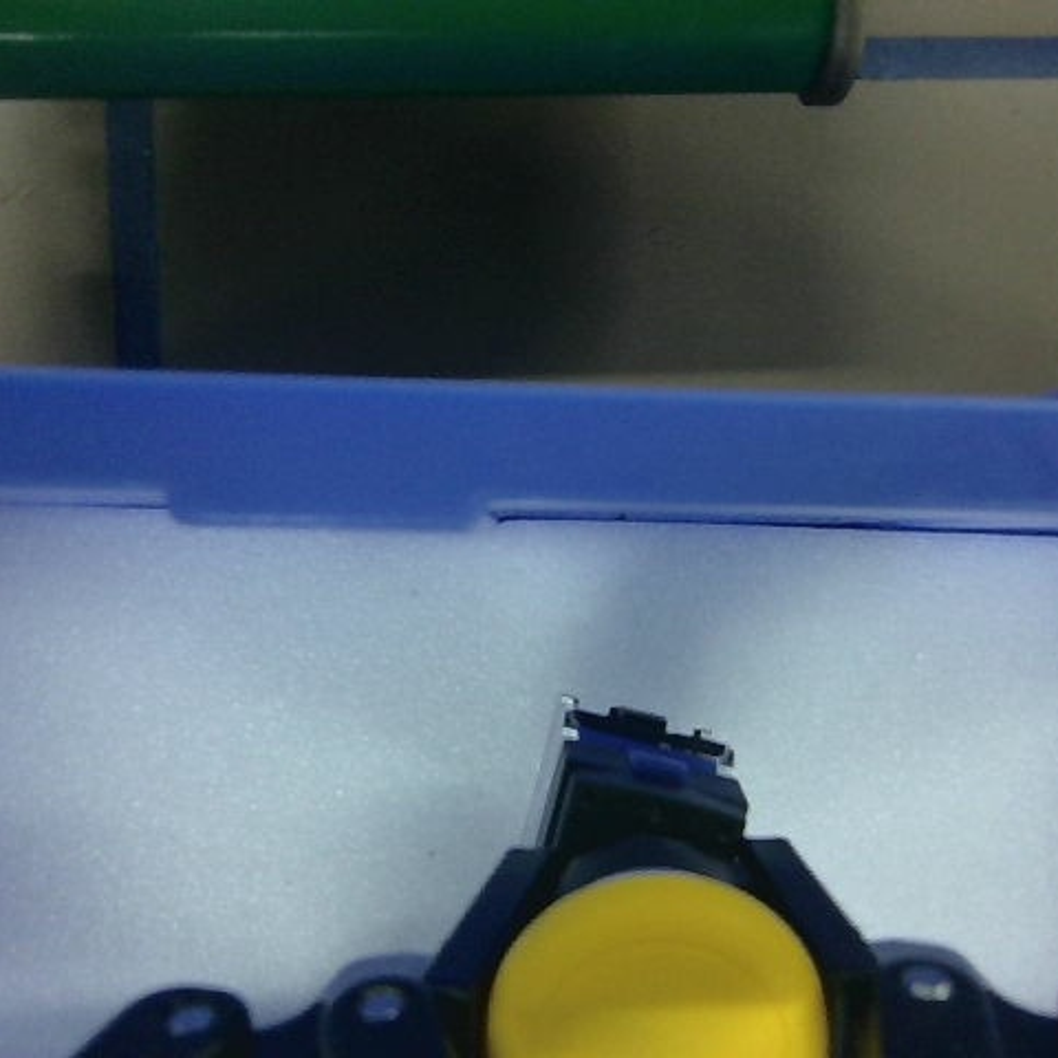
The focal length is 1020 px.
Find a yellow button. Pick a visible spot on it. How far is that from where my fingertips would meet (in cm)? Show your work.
Where the fingertips would meet: pixel (644, 905), depth ≈ 16.0 cm
Yellow button: pixel (657, 964), depth ≈ 11.1 cm
Forward = object depth - fingertip depth = 11.1 - 16.0 = -4.9 cm
Right of the fingertips ≈ -0.2 cm
Down from the fingertips ≈ -1.2 cm
Straight-line distance = sqrt(forward^2 + right^2 + down^2) = sqrt((-4.9)^2 + (-0.2)^2 + (-1.2)^2) = 5.0 cm
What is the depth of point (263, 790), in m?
0.21
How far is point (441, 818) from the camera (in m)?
0.21
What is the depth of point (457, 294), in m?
0.23
